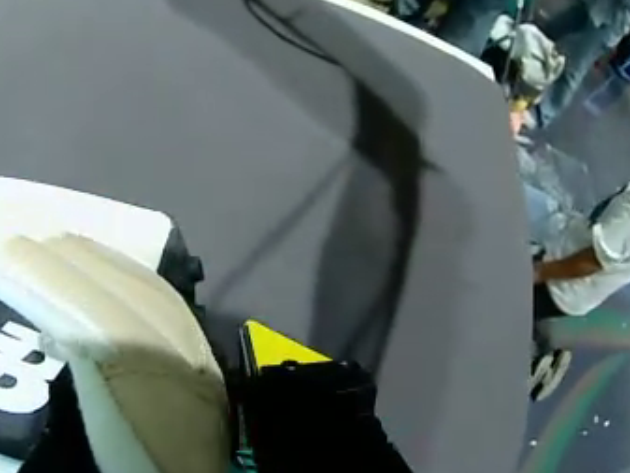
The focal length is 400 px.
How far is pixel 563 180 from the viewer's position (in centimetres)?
168.2

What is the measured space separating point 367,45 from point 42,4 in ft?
1.59

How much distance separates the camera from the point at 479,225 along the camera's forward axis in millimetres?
516

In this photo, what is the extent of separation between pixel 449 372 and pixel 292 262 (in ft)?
0.75

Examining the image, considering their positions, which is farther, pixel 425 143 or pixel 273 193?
pixel 425 143

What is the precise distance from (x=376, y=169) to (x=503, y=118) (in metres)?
0.34

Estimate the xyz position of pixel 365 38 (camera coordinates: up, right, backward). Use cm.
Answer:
(30.3, 9.0, -56.3)

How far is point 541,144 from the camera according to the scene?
171.9 cm

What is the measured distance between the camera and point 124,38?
1.309ft

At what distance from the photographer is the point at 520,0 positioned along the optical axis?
53.71 inches

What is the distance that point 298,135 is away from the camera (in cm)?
44.5

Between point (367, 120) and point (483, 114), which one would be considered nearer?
point (367, 120)

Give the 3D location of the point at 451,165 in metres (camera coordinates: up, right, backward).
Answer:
(0.093, 0.196, -0.532)

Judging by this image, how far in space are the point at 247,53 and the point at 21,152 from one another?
11.90 inches

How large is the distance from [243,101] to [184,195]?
0.14m

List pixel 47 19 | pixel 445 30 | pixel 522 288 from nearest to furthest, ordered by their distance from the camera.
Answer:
pixel 47 19, pixel 522 288, pixel 445 30

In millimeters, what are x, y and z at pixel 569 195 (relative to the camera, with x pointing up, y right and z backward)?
(146, 1292, -1682)

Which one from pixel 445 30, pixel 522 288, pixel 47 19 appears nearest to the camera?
pixel 47 19

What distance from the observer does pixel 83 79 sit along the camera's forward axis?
0.36 m

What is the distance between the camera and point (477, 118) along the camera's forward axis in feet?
1.97

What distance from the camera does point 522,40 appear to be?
144.8 cm

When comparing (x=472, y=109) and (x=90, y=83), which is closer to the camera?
(x=90, y=83)

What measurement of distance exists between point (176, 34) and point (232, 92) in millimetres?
116
